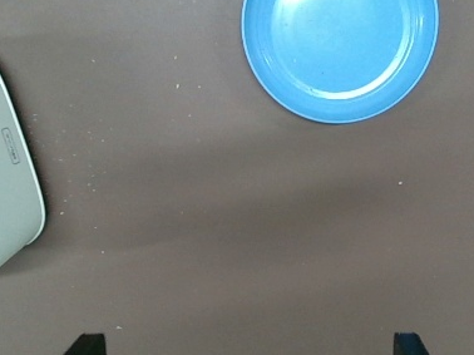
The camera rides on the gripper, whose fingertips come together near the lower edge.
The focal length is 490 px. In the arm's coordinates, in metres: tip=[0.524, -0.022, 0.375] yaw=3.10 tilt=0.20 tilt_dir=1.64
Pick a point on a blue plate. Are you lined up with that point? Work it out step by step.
Blue plate: at (341, 4)
Going straight down, the gripper lands at: (265, 119)
Gap right in the picture ≈ 0.081 m
Gap up in the picture ≈ 0.118 m
Picture right, in the arm's axes = (cos(yaw), sin(yaw)) = (cos(3.10), sin(3.10)) = (-0.999, 0.042)
Picture up, in the arm's axes = (-sin(yaw), cos(yaw)) = (-0.042, -0.999)
Move = gap right · picture right + gap up · picture up = 0.081 · (-0.999, 0.042) + 0.118 · (-0.042, -0.999) = (-0.086, -0.114) m
New position = tip + move = (0.524, -0.022) + (-0.086, -0.114) = (0.438, -0.136) m
Length of the move = √((-0.086)² + (-0.114)²) = 0.143 m
Lined up (within 0.02 m)? 0.143 ≥ 0.02, so no
